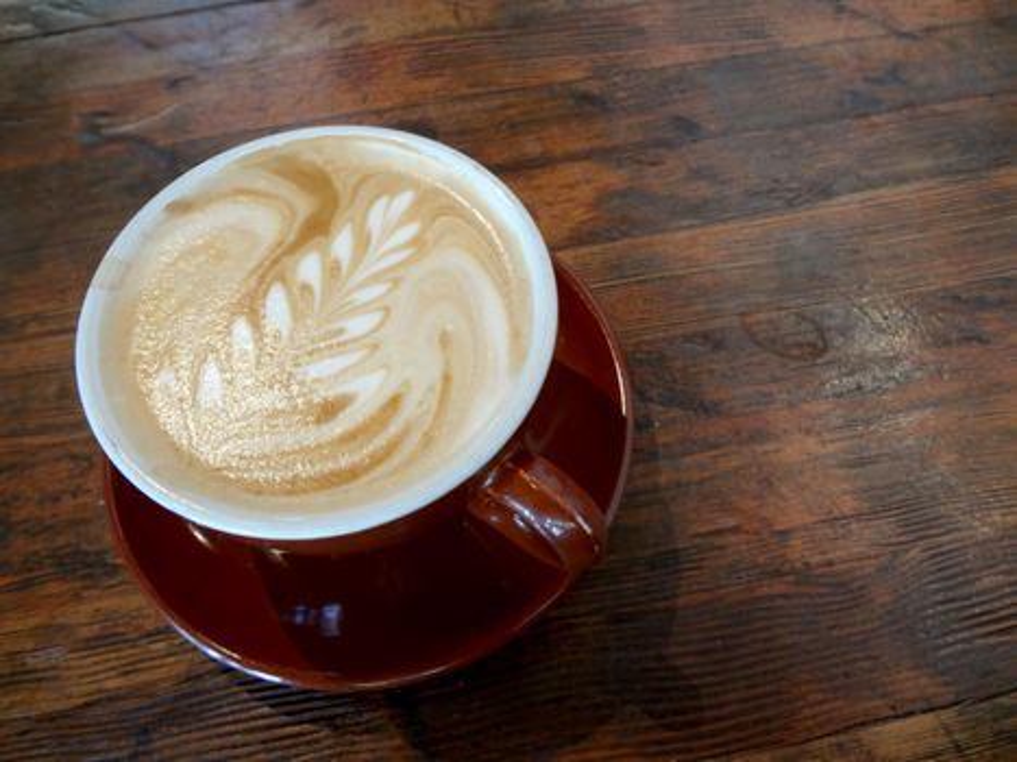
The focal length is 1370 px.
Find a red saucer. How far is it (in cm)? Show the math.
Position in the image: (395, 575)
Endpoints: (194, 641), (630, 440)
Apparent span = √((630 − 194)² + (641 − 440)²) = 480 px
True span ≈ 12.3 cm
Depth = focal length × true span ÷ apparent span = 1370 × 12.3 ÷ 480 = 35.1 cm
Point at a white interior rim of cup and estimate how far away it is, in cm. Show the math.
Position in the image: (358, 512)
Endpoints: (96, 434), (554, 286)
Apparent span = √((554 − 96)² + (434 − 286)²) = 481 px
True span ≈ 11.2 cm
Depth = focal length × true span ÷ apparent span = 1370 × 11.2 ÷ 481 = 31.9 cm
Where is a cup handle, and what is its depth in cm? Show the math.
Position in the image: (541, 512)
Endpoints: (484, 475), (599, 551)
Apparent span = √((599 − 484)² + (551 − 475)²) = 138 px
True span ≈ 3.2 cm
Depth = focal length × true span ÷ apparent span = 1370 × 3.2 ÷ 138 = 31.8 cm
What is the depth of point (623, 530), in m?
0.37
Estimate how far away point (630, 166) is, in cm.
43.8
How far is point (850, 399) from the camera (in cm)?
38.8
